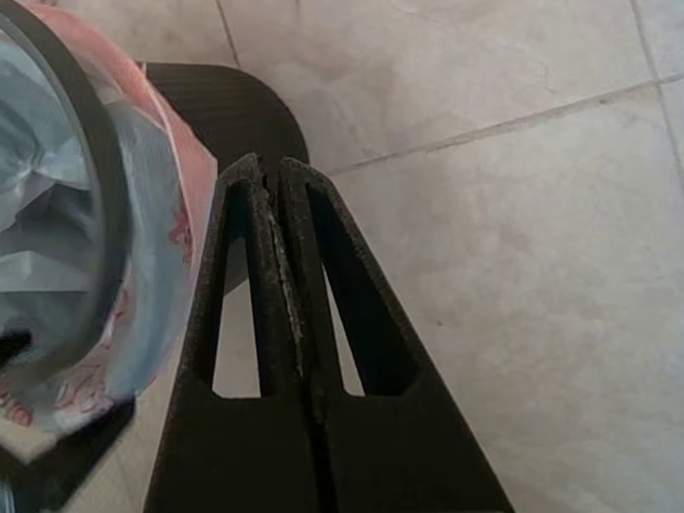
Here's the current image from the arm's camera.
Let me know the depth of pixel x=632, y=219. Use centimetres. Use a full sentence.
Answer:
The distance from the camera to pixel x=632, y=219 is 53.7 centimetres.
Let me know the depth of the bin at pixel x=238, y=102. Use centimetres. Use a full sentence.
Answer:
The distance from the camera to the bin at pixel x=238, y=102 is 55.5 centimetres.
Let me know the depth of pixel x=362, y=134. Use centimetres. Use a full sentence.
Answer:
The distance from the camera to pixel x=362, y=134 is 59.0 centimetres.
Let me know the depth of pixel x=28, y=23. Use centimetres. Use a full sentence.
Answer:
The distance from the camera to pixel x=28, y=23 is 34.6 centimetres.
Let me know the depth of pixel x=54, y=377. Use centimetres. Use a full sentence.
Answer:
The distance from the camera to pixel x=54, y=377 is 40.6 centimetres.
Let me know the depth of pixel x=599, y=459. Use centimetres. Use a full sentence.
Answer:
The distance from the camera to pixel x=599, y=459 is 59.7 centimetres.
